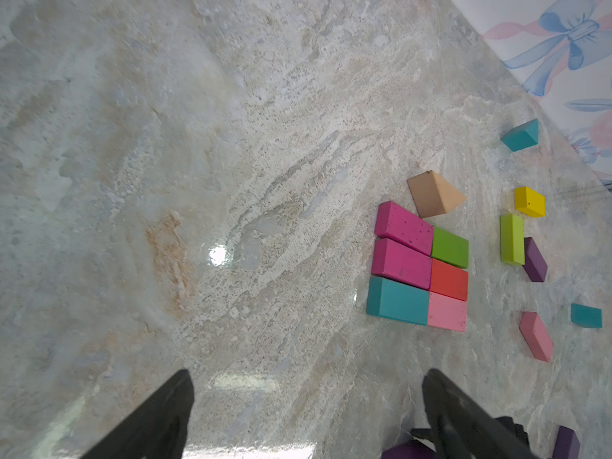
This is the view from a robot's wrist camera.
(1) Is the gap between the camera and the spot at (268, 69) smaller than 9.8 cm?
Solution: No
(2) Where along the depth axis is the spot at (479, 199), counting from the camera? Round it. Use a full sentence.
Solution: The z-distance from the camera to the spot at (479, 199) is 33 cm.
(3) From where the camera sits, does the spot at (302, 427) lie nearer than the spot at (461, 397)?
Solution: No
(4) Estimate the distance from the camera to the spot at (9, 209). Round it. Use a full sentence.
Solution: The camera's distance to the spot at (9, 209) comes out to 12 cm.
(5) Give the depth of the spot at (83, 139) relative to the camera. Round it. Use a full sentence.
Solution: The scene depth at the spot at (83, 139) is 14 cm.
